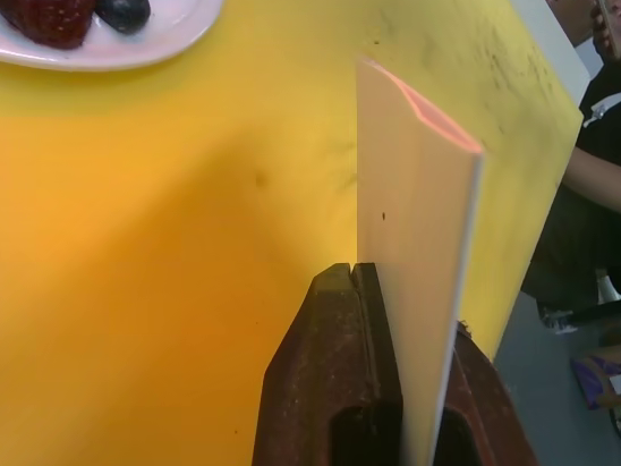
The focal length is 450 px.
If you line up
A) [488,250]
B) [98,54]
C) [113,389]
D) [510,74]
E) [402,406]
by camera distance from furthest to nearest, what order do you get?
[510,74] > [488,250] > [98,54] > [113,389] > [402,406]

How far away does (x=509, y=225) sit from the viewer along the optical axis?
218 millimetres

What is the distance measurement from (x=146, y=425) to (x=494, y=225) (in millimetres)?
175

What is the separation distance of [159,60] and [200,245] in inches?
1.94

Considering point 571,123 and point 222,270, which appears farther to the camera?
point 571,123

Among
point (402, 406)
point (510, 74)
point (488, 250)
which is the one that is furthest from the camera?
point (510, 74)

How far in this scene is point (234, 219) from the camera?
115 mm

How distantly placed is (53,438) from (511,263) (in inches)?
7.50

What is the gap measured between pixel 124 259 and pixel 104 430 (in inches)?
1.30

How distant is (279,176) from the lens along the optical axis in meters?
0.131

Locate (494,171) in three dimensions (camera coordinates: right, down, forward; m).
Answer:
(0.096, -0.032, 0.230)

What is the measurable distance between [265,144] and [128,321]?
0.213 ft

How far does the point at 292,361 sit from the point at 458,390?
0.024 meters

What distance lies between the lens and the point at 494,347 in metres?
0.176

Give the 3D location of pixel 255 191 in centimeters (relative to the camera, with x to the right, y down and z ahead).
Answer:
(-1.5, -1.1, 12.3)

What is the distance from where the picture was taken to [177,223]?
105 millimetres

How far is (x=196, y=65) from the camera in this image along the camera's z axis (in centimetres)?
12.8

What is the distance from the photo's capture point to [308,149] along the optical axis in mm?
144

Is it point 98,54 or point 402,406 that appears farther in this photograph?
point 98,54

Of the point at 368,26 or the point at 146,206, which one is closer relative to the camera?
the point at 146,206

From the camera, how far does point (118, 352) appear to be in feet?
0.284

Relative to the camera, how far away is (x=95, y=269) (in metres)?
0.090

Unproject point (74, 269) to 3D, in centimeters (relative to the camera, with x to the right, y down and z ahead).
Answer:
(-4.6, 0.7, 8.8)
